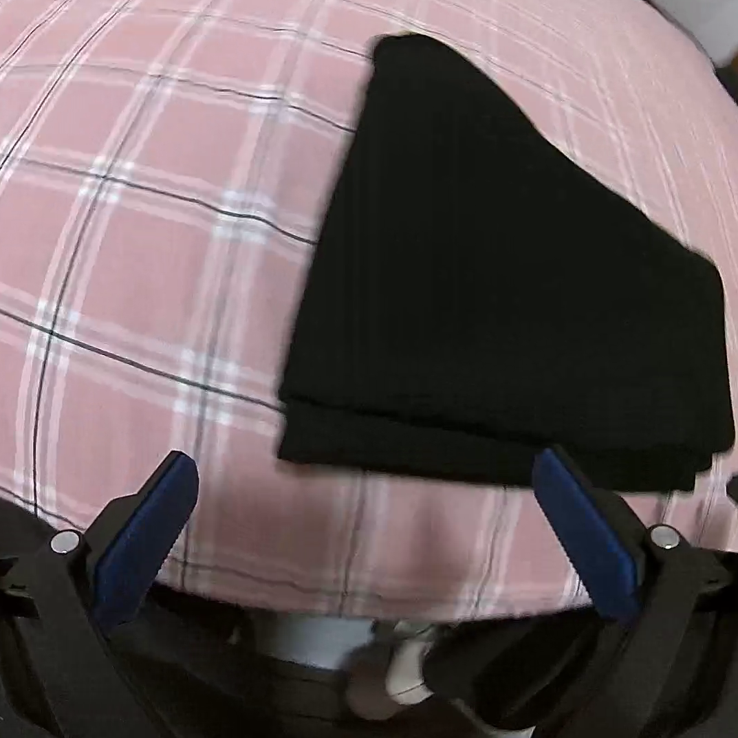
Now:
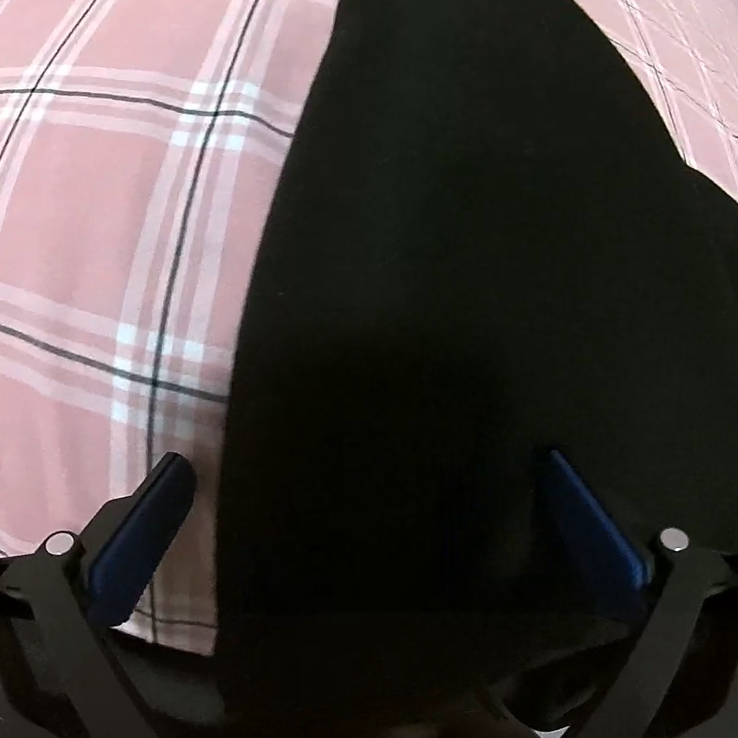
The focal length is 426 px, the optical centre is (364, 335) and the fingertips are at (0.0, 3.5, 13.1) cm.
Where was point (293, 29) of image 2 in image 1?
[295, 154]
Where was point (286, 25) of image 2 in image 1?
[289, 149]
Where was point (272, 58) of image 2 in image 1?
[280, 177]
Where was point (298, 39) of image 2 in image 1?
[299, 162]
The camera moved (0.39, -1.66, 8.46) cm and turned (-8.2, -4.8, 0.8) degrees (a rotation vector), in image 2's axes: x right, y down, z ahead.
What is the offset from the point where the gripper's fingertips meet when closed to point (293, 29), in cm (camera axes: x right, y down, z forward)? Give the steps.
In image 1: (295, 154)
Lens distortion: too large to triangulate
Depth by eye ≈ 14.7 cm
Right of the camera ≈ -3.1 cm
Down from the camera ≈ -13.2 cm
From the fingertips = (right, down, depth) - fingertips = (-3.1, -13.2, 14.7) - (0.0, 3.5, 13.1) = (-3.1, -16.7, 1.6) cm
Would closing now pinch that exact spot? no
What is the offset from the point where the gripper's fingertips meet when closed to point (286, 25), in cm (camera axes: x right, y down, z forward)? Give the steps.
In image 1: (289, 149)
Lens distortion: too large to triangulate
Depth by eye ≈ 14.7 cm
Right of the camera ≈ -3.4 cm
Down from the camera ≈ -13.5 cm
From the fingertips = (right, down, depth) - fingertips = (-3.4, -13.5, 14.7) - (0.0, 3.5, 13.1) = (-3.4, -17.0, 1.6) cm
Would closing now pinch that exact spot? no
